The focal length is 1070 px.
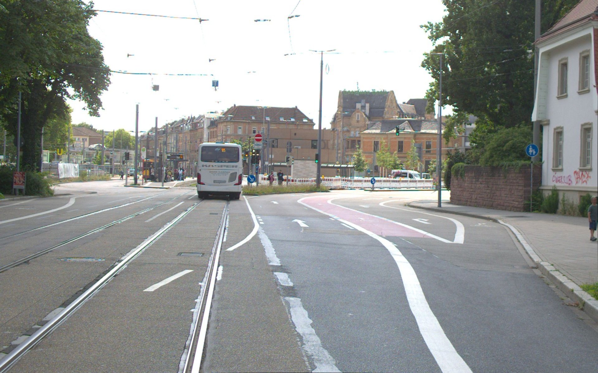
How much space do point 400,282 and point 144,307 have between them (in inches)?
215

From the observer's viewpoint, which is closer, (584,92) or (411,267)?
(411,267)

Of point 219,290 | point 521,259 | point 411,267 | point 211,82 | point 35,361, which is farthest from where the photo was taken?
point 211,82

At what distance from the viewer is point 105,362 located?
27.7ft

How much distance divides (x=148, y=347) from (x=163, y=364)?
922 mm

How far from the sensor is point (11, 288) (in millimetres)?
13199

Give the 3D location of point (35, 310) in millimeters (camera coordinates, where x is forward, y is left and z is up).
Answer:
(11319, 2780, -1350)

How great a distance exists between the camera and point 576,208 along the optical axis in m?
46.1

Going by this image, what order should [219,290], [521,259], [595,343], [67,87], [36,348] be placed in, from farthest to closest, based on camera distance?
[67,87] → [521,259] → [219,290] → [595,343] → [36,348]

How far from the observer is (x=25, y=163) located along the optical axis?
60.3 meters

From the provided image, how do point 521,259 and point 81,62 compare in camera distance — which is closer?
point 521,259

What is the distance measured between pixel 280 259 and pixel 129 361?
10.3 metres

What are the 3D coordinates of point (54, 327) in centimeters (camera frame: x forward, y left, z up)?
(1038, 236, -140)

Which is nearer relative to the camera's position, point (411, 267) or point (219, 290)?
point (219, 290)

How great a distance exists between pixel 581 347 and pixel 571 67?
128ft

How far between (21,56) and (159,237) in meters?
24.5

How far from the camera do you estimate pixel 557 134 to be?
49855 mm

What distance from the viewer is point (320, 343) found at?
9747mm

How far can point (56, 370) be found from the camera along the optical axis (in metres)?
8.16

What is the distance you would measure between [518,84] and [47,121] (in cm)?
2767

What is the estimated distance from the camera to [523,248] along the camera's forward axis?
1059 inches

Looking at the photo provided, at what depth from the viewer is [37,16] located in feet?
165

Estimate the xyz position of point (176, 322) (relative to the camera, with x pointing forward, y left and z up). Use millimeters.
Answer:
(10759, 1218, -1403)
